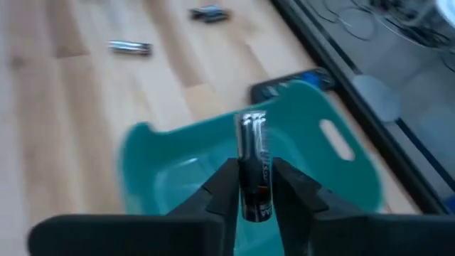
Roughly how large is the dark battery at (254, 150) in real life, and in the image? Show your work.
True size ≈ 4.7 cm
Edge pixels: (251, 111), (260, 222)
Size in pixels = √((260 - 251)² + (222 - 111)²) = 111 px
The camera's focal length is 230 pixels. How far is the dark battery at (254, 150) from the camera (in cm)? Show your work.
Depth = focal length · true size / size in pixels = 230 · 4.7 / 111 = 9.7 cm
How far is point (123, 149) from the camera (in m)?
0.169
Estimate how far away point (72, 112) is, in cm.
25.2
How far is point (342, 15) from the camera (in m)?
2.213
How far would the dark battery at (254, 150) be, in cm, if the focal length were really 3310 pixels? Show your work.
Depth = focal length · true size / size in pixels = 3310 · 4.7 / 111 = 140.2 cm
